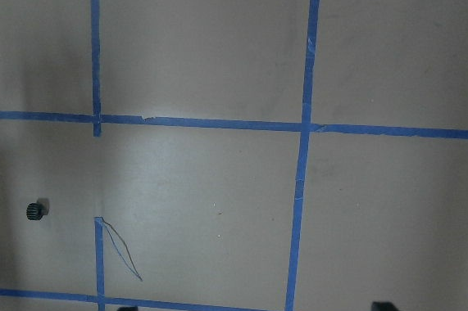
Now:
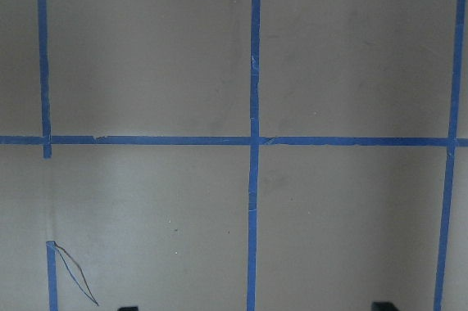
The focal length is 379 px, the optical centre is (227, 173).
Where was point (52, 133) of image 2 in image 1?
[102, 112]
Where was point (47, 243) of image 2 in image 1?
[96, 219]
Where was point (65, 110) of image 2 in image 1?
[115, 90]
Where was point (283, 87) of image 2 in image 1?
[339, 71]
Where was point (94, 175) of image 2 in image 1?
[142, 155]
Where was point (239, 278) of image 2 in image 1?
[281, 265]
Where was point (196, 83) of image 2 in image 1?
[247, 65]
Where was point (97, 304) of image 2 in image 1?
[140, 279]
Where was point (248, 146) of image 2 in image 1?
[298, 133]
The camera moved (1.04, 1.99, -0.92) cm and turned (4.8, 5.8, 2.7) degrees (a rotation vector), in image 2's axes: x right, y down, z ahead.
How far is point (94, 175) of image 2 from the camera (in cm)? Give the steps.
In image 1: (142, 155)
Lens distortion: small
Without the rotation = (142, 155) rotated by (-4.8, -5.8, -2.7) degrees = (101, 192)
Parallax in y = 192 - 175 = 17 px
Pixels from centre = 192 - 173 = 19 px
Depth = (focal length * move down - pixels from centre * move ahead) / parallax = (379 * 1.99 - 19 * (-0.92)) / 17 = (754.21 - (-17.48)) / 17 = 771.69 / 17 = 45.4 cm
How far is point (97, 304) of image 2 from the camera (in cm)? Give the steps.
In image 1: (140, 279)
Lens distortion: small
Without the rotation = (140, 279) rotated by (-4.8, -5.8, -2.7) degrees = (102, 323)
Parallax in y = 323 - 304 = 19 px
Pixels from centre = 323 - 173 = 150 px
Depth = (focal length * move down - pixels from centre * move ahead) / parallax = (379 * 1.99 - 150 * (-0.92)) / 19 = (754.21 - (-138)) / 19 = 892.21 / 19 = 47.0 cm
